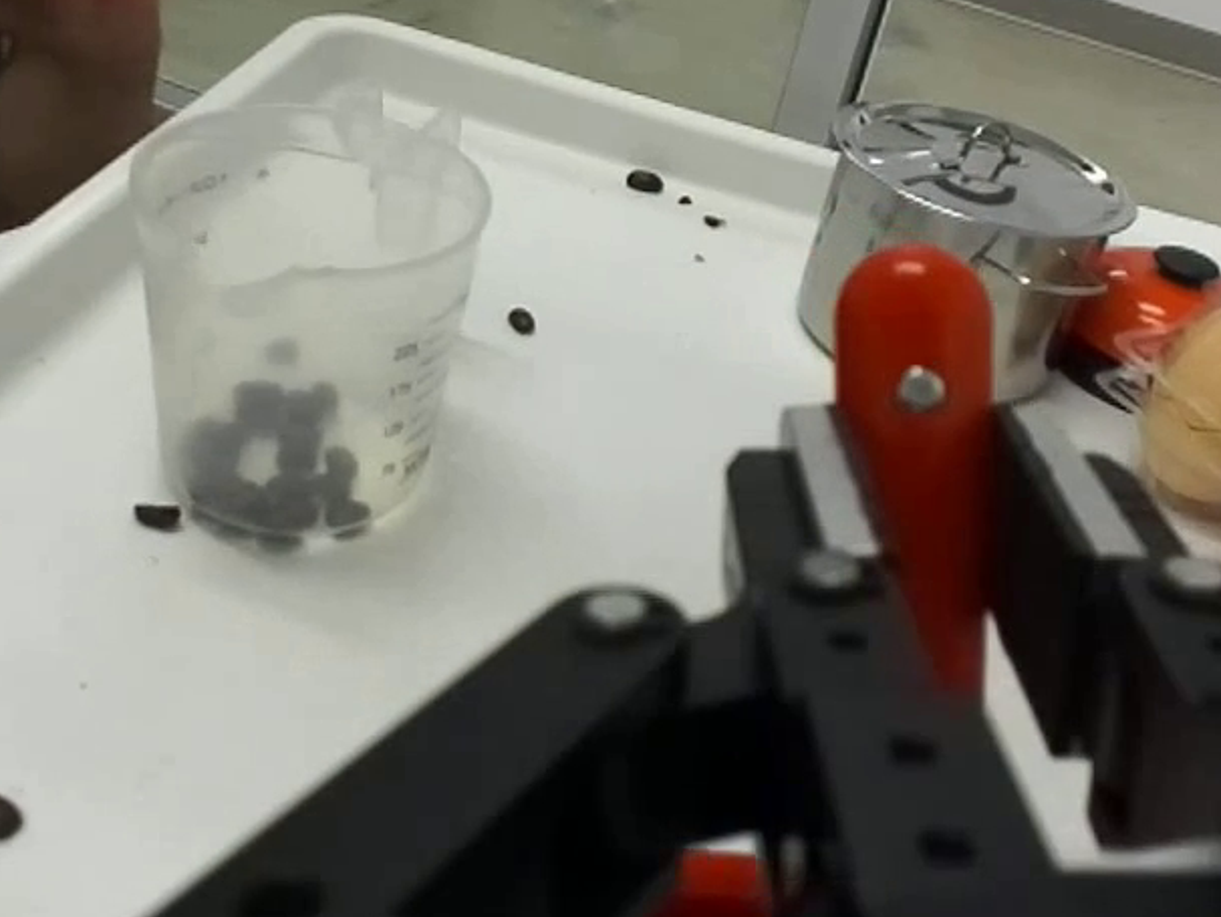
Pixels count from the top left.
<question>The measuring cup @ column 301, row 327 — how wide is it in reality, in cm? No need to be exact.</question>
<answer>7 centimeters</answer>
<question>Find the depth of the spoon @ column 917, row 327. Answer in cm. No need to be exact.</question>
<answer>16 centimeters</answer>
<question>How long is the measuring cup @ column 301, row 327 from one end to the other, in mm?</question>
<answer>111 millimeters</answer>
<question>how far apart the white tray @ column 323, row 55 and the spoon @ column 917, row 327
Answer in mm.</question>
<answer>430 millimeters</answer>
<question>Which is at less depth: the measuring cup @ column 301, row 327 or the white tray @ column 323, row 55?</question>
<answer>the measuring cup</answer>
